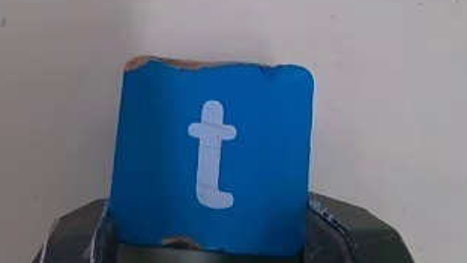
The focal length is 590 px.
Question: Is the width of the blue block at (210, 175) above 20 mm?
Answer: Yes

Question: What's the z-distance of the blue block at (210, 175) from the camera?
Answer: Approx. 9.4 cm

